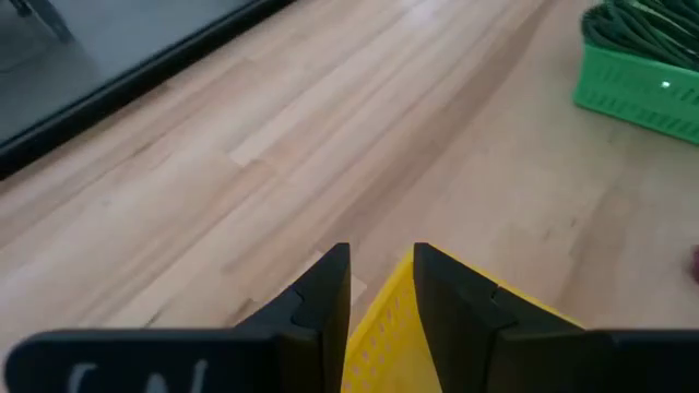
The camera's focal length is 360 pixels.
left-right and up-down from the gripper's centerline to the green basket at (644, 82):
19.8 cm to the right, 4.9 cm up
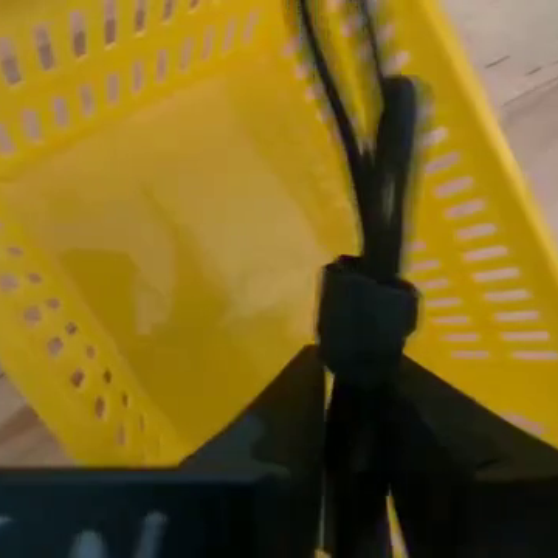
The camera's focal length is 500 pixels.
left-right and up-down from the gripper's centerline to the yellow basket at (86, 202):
6.8 cm to the left, 3.1 cm up
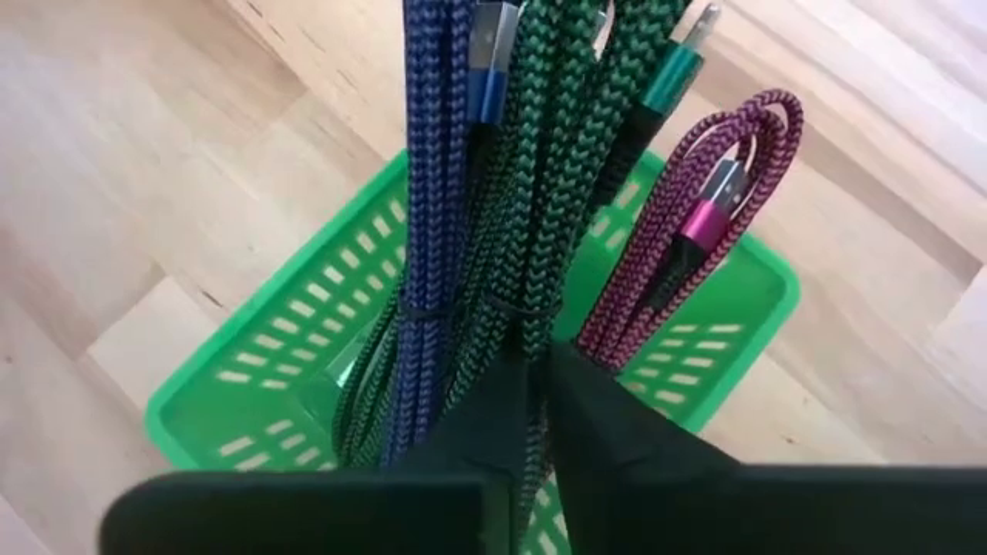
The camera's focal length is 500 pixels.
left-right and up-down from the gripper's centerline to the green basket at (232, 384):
8.6 cm to the left, 2.4 cm down
